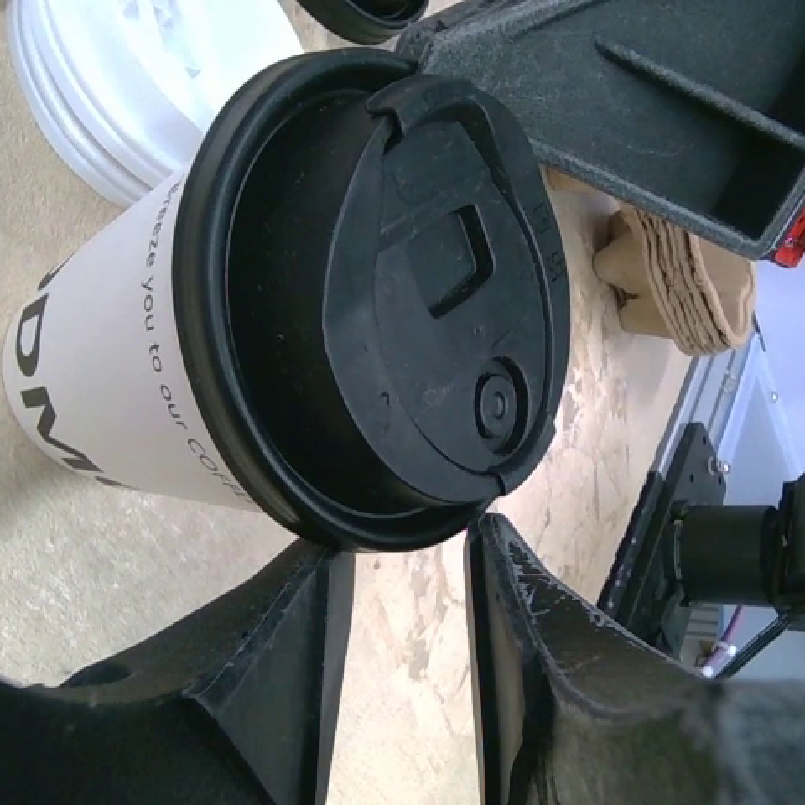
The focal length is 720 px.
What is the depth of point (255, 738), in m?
0.075
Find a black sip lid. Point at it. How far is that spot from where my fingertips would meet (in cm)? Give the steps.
Where the fingertips would meet: pixel (409, 531), depth ≈ 14.8 cm
Black sip lid: pixel (393, 289), depth ≈ 11.7 cm
Ahead = object depth - fingertip depth = 11.7 - 14.8 = -3.1 cm
Right of the fingertips ≈ -0.1 cm
Down from the fingertips ≈ -4.4 cm
Straight-line distance = √(ahead² + right² + down²) = √((-3.1)² + (-0.1)² + (-4.4)²) = 5.4 cm
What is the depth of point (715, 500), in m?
0.527
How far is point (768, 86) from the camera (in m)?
0.141
